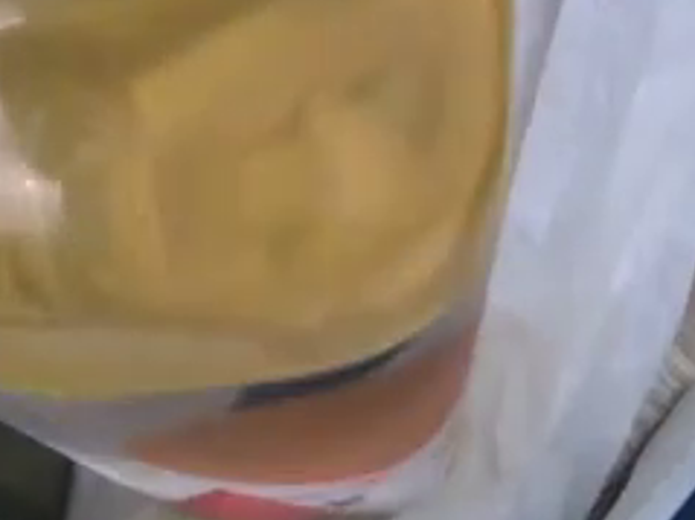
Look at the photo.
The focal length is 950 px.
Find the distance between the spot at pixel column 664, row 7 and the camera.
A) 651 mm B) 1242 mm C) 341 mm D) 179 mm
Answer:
D) 179 mm
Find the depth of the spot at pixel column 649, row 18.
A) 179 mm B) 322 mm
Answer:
A) 179 mm
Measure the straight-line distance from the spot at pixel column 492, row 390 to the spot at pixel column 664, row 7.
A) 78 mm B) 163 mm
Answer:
A) 78 mm
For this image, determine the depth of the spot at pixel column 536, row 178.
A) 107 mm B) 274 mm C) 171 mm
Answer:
C) 171 mm
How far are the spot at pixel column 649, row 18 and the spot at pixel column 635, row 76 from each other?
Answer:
13 mm.
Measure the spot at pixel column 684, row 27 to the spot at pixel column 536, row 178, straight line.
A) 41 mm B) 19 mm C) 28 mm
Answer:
A) 41 mm
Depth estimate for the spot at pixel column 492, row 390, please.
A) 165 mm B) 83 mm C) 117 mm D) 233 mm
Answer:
A) 165 mm
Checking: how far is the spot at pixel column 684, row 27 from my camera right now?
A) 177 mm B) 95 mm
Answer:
A) 177 mm
